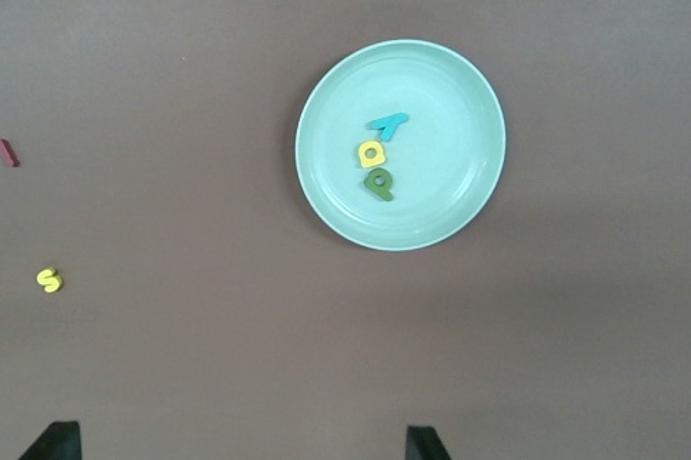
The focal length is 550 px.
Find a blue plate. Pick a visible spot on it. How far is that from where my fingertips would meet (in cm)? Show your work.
Where the fingertips would meet: pixel (248, 437), depth ≈ 16.4 cm
Blue plate: pixel (444, 155), depth ≈ 54.3 cm
Forward = object depth − fingertip depth = 54.3 − 16.4 = 37.9 cm
Right of the fingertips ≈ 16.8 cm
Down from the fingertips ≈ -14.0 cm
Distance = √(forward² + right² + down²) = √(37.9² + 16.8² + (-14.0)²) = 43.8 cm
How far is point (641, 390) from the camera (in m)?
0.611
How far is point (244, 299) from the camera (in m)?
0.591
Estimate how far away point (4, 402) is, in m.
0.629
